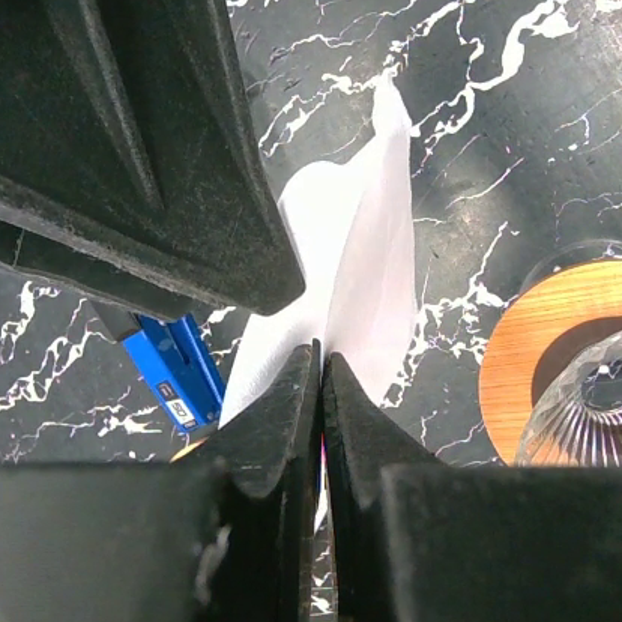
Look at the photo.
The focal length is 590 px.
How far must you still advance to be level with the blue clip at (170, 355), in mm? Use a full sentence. The forward distance from the fingertips along the approach axis to the blue clip at (170, 355) is 152 millimetres.
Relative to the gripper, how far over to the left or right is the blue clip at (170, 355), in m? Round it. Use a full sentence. For the fingers to line up with the blue clip at (170, 355), the hand should shift 0.11 metres left.
